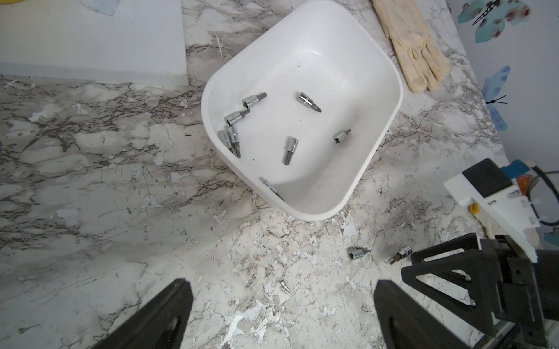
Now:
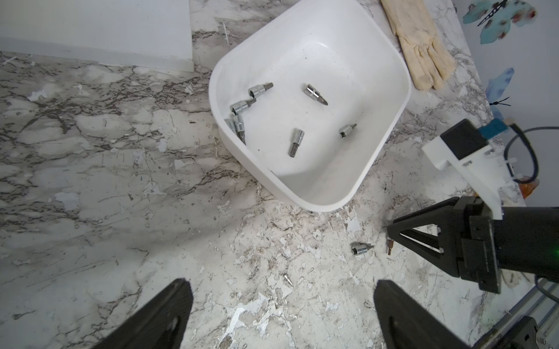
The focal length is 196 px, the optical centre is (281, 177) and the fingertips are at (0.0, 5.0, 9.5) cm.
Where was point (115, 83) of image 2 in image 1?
[112, 100]
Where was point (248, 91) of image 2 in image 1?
[241, 102]
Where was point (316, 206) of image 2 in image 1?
[310, 215]
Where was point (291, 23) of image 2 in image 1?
[283, 34]
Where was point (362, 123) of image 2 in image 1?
[356, 128]
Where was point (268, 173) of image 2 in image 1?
[261, 185]
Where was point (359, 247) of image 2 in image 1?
[355, 252]
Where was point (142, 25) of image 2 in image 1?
[137, 43]
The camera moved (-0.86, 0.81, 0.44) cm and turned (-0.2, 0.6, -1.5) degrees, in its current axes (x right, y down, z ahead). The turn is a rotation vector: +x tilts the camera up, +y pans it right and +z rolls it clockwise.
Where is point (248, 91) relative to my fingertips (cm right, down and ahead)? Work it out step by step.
In image 1: (241, 102)
Lens distortion: small
Without the rotation = (241, 102) rotated by (0.2, -0.6, 1.5) degrees = (241, 100)
Shift in y = 100 − 91 = 9 px, too small to triangulate
Estimated depth ≈ 23.6 cm
Right of the camera ≈ -4.0 cm
Down from the camera ≈ -9.8 cm
From the fingertips = (right, down, depth) − fingertips = (-4.0, -9.8, 23.6) − (0.0, 5.0, 9.5) = (-4.0, -14.8, 14.1) cm
Between the fingers? no
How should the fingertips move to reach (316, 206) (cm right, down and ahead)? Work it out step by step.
In image 1: (310, 215)
Lens distortion: small
Without the rotation = (310, 215) rotated by (0.2, -0.6, 1.5) degrees = (307, 215)
Shift in x = 307 − 316 = -9 px, too small to triangulate
Estimated depth ≈ 17.0 cm
Right of the camera ≈ 3.0 cm
Down from the camera ≈ 2.3 cm
From the fingertips = (right, down, depth) − fingertips = (3.0, 2.3, 17.0) − (0.0, 5.0, 9.5) = (3.0, -2.7, 7.5) cm
Between the fingers? no
